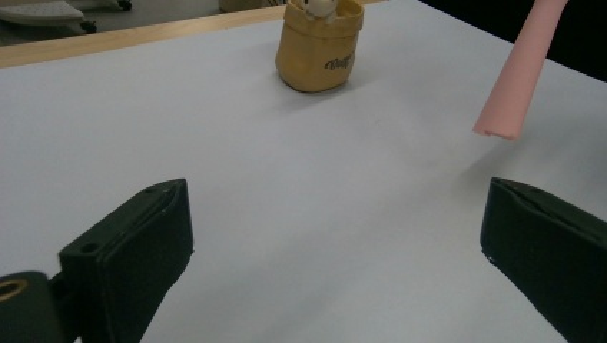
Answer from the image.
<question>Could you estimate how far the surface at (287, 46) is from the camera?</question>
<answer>Maybe 310 mm.</answer>
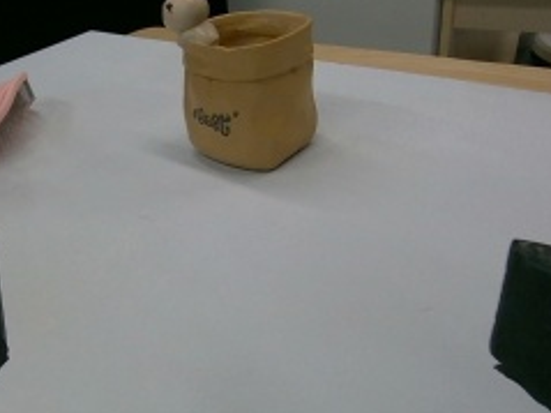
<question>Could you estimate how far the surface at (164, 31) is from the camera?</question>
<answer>Maybe 703 mm.</answer>
